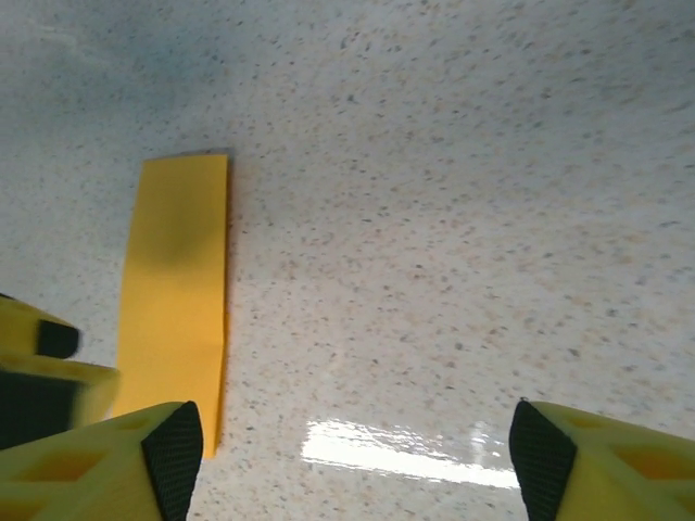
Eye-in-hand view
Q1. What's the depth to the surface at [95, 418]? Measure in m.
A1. I'd say 0.170 meters.

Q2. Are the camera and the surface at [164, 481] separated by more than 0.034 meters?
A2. yes

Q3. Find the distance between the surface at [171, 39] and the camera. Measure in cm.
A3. 30.0 centimeters.

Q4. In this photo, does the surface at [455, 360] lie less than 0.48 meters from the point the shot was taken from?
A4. yes

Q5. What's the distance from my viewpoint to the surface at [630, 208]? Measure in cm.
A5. Approximately 17.5 centimeters.

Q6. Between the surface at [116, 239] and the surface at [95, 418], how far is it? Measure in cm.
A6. They're about 19.9 centimeters apart.

